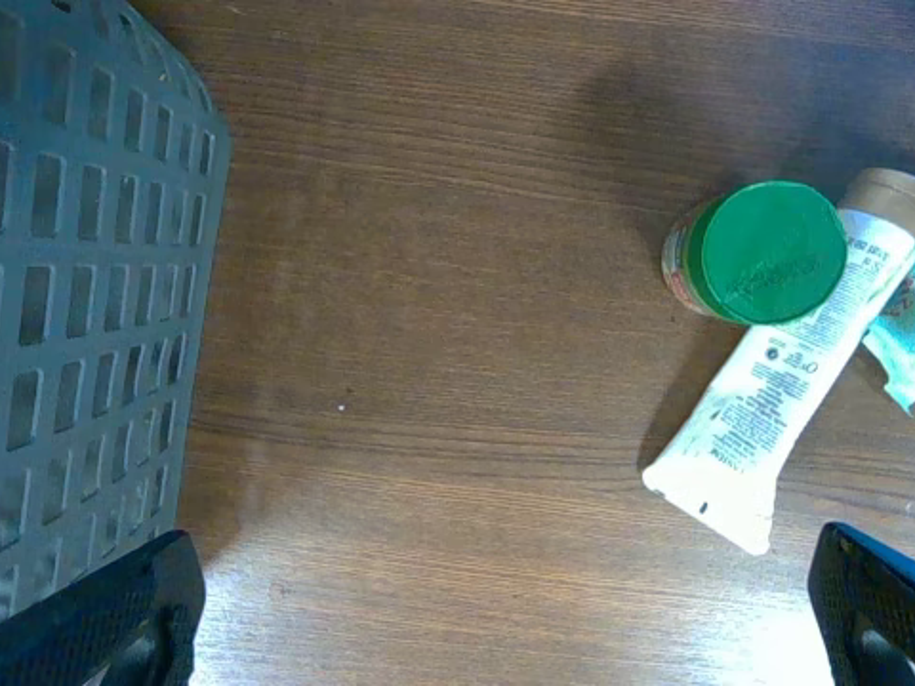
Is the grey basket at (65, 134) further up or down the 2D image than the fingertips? In the 2D image, the grey basket at (65, 134) appears further up.
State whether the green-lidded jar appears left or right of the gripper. The answer is right.
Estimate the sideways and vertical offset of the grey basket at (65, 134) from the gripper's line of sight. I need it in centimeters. Correction is 14.7 cm left and 4.5 cm up.
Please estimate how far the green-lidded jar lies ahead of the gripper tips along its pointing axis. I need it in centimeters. The green-lidded jar is 19.7 cm ahead.
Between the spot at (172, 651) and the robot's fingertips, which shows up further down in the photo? The spot at (172, 651) is further down in the photo.
